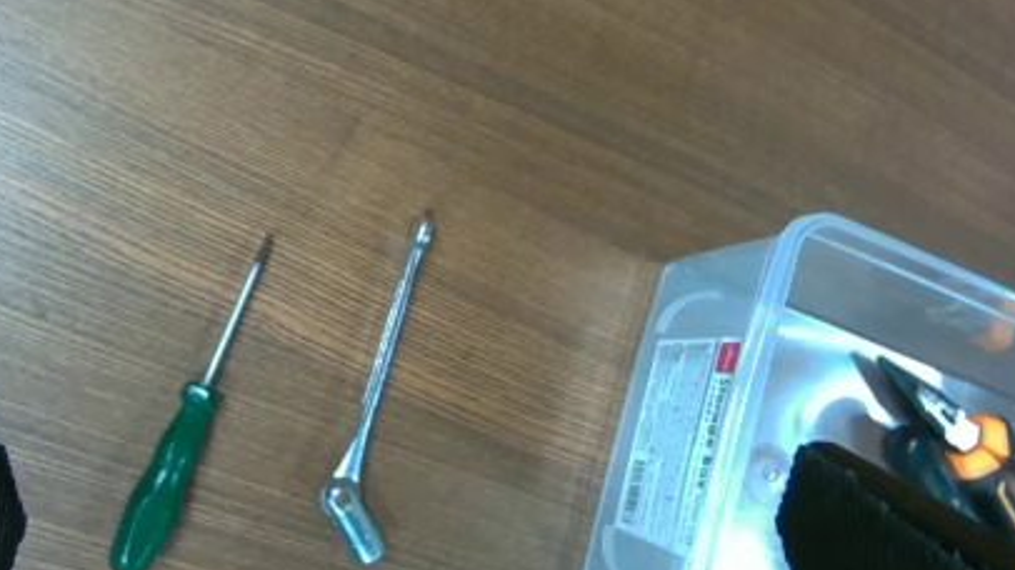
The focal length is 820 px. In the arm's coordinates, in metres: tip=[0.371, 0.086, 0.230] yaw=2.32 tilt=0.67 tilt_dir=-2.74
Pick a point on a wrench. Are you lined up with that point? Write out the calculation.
Wrench: at (341, 501)
Where the gripper would land, going straight down: (247, 372)
Offset right in the image ≈ 0.038 m
Offset up in the image ≈ -0.050 m
Image right, in the arm's axes = (cos(yaw), sin(yaw)) = (cos(2.32), sin(2.32)) = (-0.681, 0.732)
Image up, in the arm's axes = (-sin(yaw), cos(yaw)) = (-0.732, -0.681)
Move = offset right × image right + offset up × image up = 0.038 × (-0.681, 0.732) + (-0.050) × (-0.732, -0.681) = (0.011, 0.062) m
Target = tip + move = (0.371, 0.086) + (0.011, 0.062) = (0.382, 0.148) m
Distance to move = √(0.011² + 0.062²) = 0.063 m
Lined up (within 0.02 m)? 0.063 ≥ 0.02, so no
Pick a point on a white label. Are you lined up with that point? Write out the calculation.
White label: at (696, 363)
Where the gripper would land, going straight down: (247, 372)
Offset right in the image ≈ 0.169 m
Offset up in the image ≈ 0.005 m
Image right, in the arm's axes = (cos(yaw), sin(yaw)) = (cos(2.32), sin(2.32)) = (-0.681, 0.732)
Image up, in the arm's axes = (-sin(yaw), cos(yaw)) = (-0.732, -0.681)
Move = offset right × image right + offset up × image up = 0.169 × (-0.681, 0.732) + 0.005 × (-0.732, -0.681) = (-0.119, 0.120) m
Target = tip + move = (0.371, 0.086) + (-0.119, 0.120) = (0.252, 0.206) m
Distance to move = √((-0.119)² + 0.120²) = 0.169 m
Lined up (within 0.02 m)? 0.169 ≥ 0.02, so no
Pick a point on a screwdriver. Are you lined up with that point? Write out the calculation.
Screwdriver: at (151, 513)
Where the gripper would land, going straight down: (247, 372)
Offset right in the image ≈ -0.036 m
Offset up in the image ≈ -0.052 m
Image right, in the arm's axes = (cos(yaw), sin(yaw)) = (cos(2.32), sin(2.32)) = (-0.681, 0.732)
Image up, in the arm's axes = (-sin(yaw), cos(yaw)) = (-0.732, -0.681)
Move = offset right × image right + offset up × image up = -0.036 × (-0.681, 0.732) + (-0.052) × (-0.732, -0.681) = (0.063, 0.009) m
Target = tip + move = (0.371, 0.086) + (0.063, 0.009) = (0.434, 0.095) m
Distance to move = √(0.063² + 0.009²) = 0.064 m
Lined up (within 0.02 m)? 0.064 ≥ 0.02, so no
